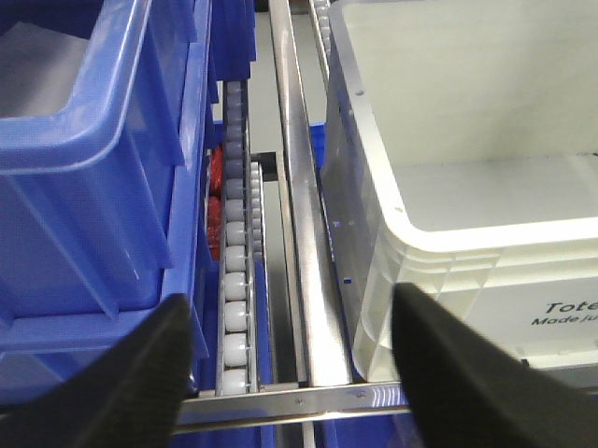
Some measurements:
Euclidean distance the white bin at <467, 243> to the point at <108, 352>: 21.5 centimeters.
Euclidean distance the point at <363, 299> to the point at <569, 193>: 35.4 centimeters.
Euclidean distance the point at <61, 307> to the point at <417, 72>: 39.6 centimeters.
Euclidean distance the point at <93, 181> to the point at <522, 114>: 50.1 centimeters.
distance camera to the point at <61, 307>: 28.1 centimeters.
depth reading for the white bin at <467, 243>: 25.9 centimeters.
